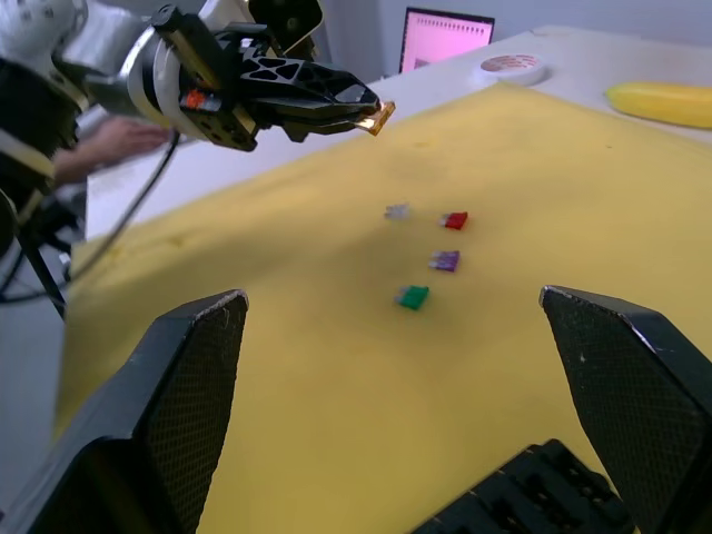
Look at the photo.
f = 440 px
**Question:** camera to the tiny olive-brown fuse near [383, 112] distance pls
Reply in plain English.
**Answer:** The distance between the lens and the tiny olive-brown fuse near [383, 112] is 216 mm.

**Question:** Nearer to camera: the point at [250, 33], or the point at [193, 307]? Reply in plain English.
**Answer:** Comparing the point at [250, 33] and the point at [193, 307], the smaller distance from the camera belongs to the point at [193, 307].

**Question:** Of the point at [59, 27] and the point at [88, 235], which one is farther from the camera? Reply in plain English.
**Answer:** Seen from the camera, of the point at [88, 235] and the point at [59, 27] the further one is the point at [88, 235].

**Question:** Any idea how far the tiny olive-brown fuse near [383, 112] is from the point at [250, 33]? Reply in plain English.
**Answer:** Measured in 3D, the distance from the tiny olive-brown fuse near [383, 112] to the point at [250, 33] is 88 mm.

